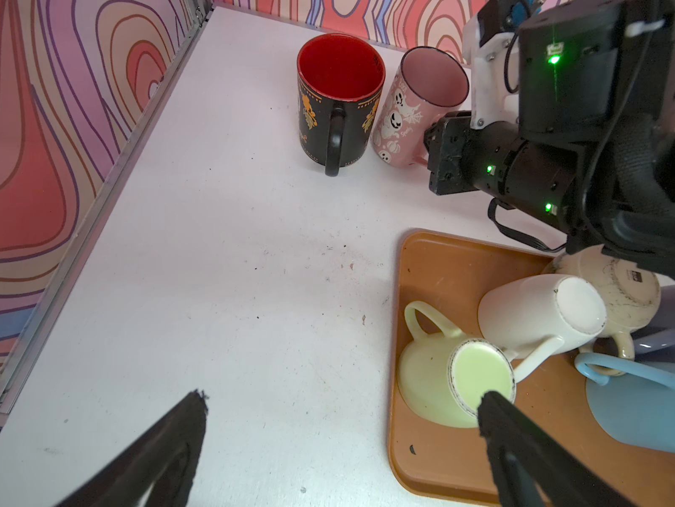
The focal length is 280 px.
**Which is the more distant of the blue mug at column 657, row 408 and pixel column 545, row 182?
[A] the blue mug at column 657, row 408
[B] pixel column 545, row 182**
A

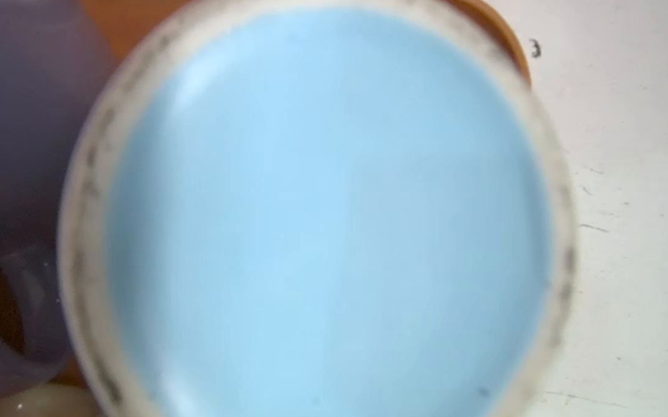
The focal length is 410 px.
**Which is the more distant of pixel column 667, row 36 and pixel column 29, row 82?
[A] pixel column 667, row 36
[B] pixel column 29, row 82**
A

